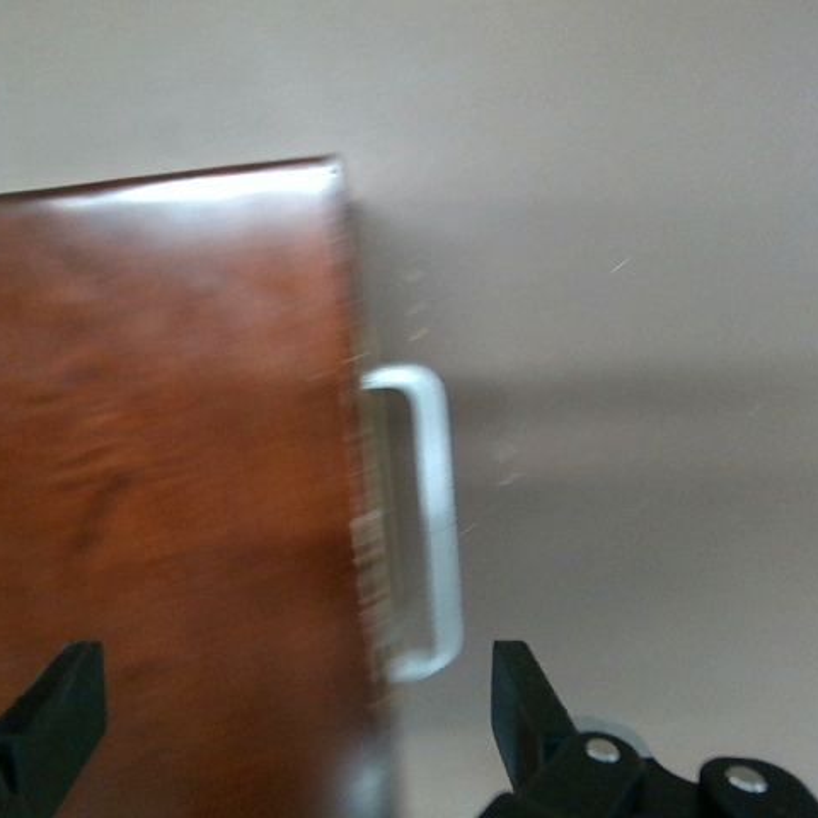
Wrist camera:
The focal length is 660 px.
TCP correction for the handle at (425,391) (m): right: 0.069; up: 0.053
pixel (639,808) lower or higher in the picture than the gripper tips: lower
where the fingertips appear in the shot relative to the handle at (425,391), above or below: below
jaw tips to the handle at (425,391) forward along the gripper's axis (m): 0.307
